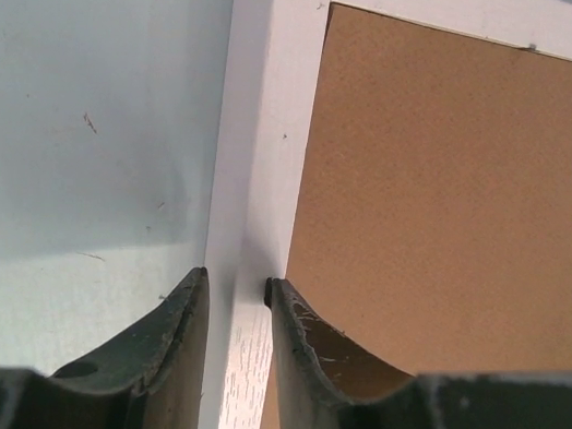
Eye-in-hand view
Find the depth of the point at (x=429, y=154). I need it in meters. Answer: 0.187 m.
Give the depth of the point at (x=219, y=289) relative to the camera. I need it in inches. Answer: 6.2 in.
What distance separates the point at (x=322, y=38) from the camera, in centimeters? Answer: 13.9 cm.
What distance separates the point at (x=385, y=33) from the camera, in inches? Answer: 6.2 in.
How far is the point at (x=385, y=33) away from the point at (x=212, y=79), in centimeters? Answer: 6.0 cm.
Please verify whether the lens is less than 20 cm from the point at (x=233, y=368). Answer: Yes.
